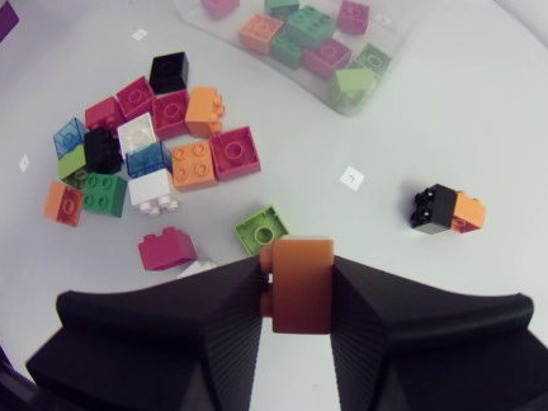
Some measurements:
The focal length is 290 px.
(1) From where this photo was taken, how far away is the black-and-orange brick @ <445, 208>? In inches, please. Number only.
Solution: 7.3
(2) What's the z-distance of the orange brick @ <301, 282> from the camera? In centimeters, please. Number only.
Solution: 8.8
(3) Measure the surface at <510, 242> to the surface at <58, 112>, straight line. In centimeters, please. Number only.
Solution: 49.1
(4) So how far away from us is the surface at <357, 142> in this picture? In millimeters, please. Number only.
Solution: 230
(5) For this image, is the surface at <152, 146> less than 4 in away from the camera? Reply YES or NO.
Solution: NO.
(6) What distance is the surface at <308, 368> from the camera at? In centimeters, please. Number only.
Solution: 19.3
